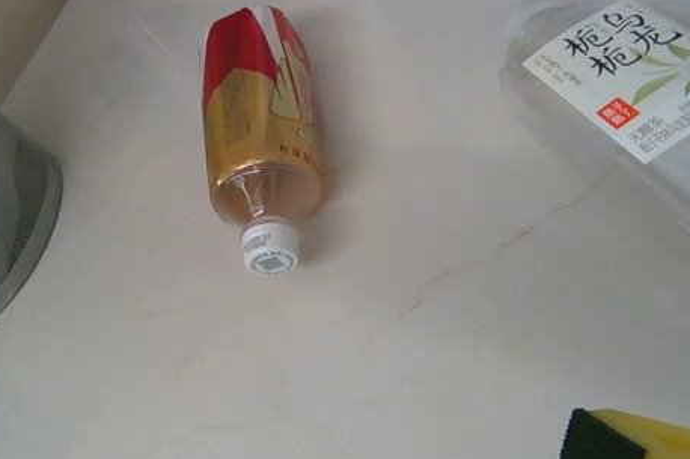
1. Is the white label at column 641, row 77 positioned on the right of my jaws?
yes
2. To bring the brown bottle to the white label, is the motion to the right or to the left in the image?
right
